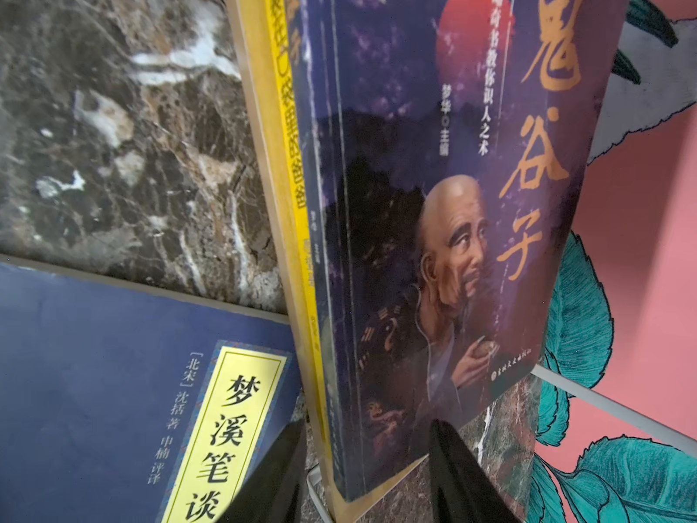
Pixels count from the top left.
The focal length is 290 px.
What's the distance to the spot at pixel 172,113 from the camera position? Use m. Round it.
Somewhere near 0.12 m.
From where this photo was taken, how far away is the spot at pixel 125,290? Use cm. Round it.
Close to 11 cm.
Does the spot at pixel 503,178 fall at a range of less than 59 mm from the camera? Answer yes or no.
No.
